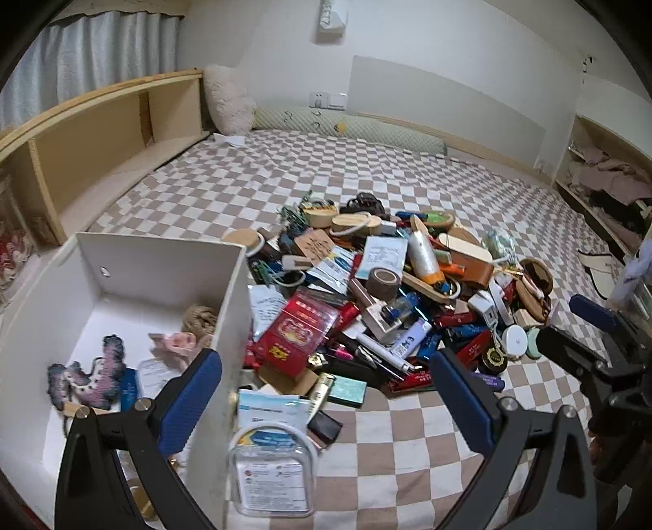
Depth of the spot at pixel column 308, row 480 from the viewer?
0.169m
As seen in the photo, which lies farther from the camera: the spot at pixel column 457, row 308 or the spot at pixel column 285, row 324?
The spot at pixel column 457, row 308
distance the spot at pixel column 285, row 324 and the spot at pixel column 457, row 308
0.264m
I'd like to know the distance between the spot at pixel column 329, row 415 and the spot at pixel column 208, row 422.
0.144m
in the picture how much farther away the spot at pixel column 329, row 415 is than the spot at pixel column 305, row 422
0.040m
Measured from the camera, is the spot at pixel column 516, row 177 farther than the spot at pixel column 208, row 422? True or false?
True
